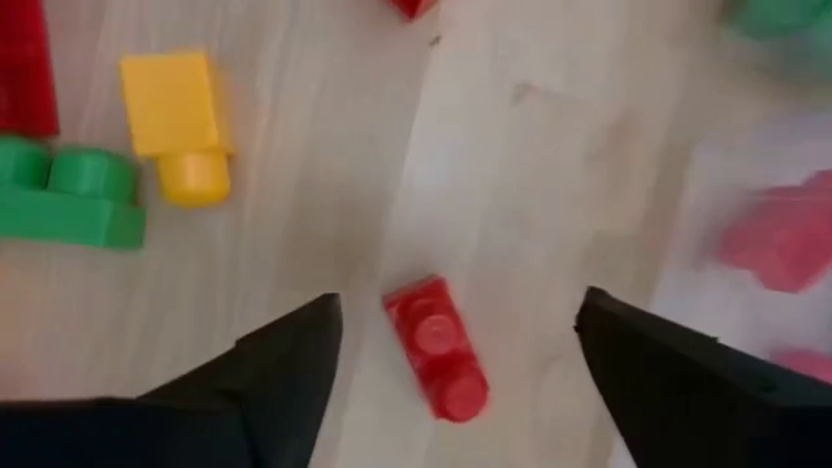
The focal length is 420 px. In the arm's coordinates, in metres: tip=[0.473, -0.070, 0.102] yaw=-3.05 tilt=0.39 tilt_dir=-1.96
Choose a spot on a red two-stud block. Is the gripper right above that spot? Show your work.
Red two-stud block: at (420, 307)
Where the gripper would land: (400, 270)
Error right in the picture ≈ 0.006 m
Error up in the picture ≈ -0.015 m
Picture right, in the arm's axes = (cos(yaw), sin(yaw)) = (cos(-3.05), sin(-3.05)) = (-0.996, -0.091)
Picture up, in the arm's axes = (-sin(yaw), cos(yaw)) = (0.091, -0.996)
Move = error right · picture right + error up · picture up = 0.006 · (-0.996, -0.091) + (-0.015) · (0.091, -0.996) = (-0.007, 0.014) m
New position = tip + move = (0.473, -0.070) + (-0.007, 0.014) = (0.466, -0.056) m
Distance to move = √((-0.007)² + 0.014²) = 0.016 m
Lined up (within 0.02 m)? 0.016 < 0.02, so yes
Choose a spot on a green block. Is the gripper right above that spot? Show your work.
Green block: at (68, 194)
Where the gripper would land: (400, 270)
Error right in the picture ≈ -0.129 m
Error up in the picture ≈ 0.033 m
Picture right, in the arm's axes = (cos(yaw), sin(yaw)) = (cos(-3.05), sin(-3.05)) = (-0.996, -0.091)
Picture up, in the arm's axes = (-sin(yaw), cos(yaw)) = (0.091, -0.996)
Move = error right · picture right + error up · picture up = -0.129 · (-0.996, -0.091) + 0.033 · (0.091, -0.996) = (0.131, -0.021) m
New position = tip + move = (0.473, -0.070) + (0.131, -0.021) = (0.604, -0.091) m
Distance to move = √(0.131² + (-0.021)²) = 0.133 m
Lined up (within 0.02 m)? 0.133 ≥ 0.02, so no
